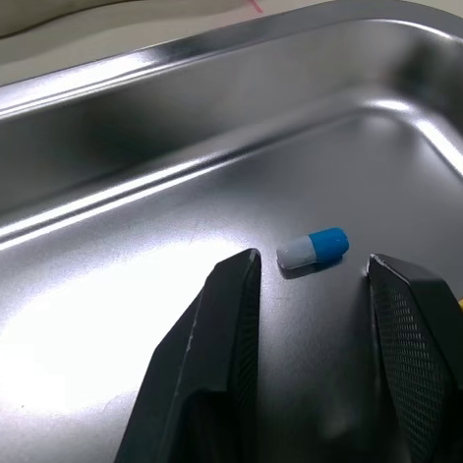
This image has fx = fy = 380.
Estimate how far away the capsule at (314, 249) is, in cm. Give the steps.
Actual size: about 2.0 cm
Edges: (277, 258), (348, 241)
Size in pixels = sqrt((348 - 277)^2 + (258 - 241)^2) = 73 px
Distance from the camera = focal length * actual size / size in pixels = 380 * 2.0 / 73 = 10.4 cm
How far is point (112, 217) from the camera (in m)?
0.109
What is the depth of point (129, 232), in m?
0.108
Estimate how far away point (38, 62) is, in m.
0.135
